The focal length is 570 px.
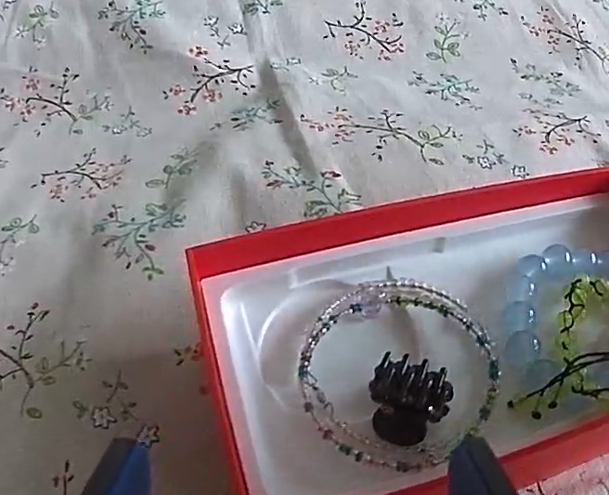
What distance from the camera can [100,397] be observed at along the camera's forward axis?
0.200m

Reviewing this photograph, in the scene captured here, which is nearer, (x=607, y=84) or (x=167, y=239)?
(x=167, y=239)

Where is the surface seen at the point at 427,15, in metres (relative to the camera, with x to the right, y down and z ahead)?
(0.088, -0.169, 0.383)

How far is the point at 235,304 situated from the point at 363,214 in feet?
0.166

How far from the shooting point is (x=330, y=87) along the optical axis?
340 millimetres

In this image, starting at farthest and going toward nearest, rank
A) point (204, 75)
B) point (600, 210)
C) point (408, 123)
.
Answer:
point (204, 75), point (408, 123), point (600, 210)

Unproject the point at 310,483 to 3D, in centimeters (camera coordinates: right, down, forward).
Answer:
(0.2, 6.4, 14.7)

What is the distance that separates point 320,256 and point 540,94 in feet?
0.803

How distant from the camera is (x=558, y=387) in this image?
155 millimetres

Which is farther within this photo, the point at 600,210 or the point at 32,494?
the point at 600,210

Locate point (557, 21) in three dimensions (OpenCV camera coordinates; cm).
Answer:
(19.5, -18.0, 39.1)

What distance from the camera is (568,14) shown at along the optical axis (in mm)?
393

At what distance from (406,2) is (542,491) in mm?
335

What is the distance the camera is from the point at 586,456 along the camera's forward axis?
168mm

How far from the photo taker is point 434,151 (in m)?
0.285

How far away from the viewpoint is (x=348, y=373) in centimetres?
17.5

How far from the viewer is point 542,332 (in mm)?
174

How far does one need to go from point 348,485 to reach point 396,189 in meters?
0.153

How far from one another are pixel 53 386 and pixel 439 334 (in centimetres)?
14.5

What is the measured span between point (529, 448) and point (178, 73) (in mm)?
306

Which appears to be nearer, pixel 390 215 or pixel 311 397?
pixel 311 397

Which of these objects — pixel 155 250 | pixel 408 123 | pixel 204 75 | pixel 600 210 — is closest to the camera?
pixel 600 210

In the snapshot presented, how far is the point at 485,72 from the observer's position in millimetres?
367
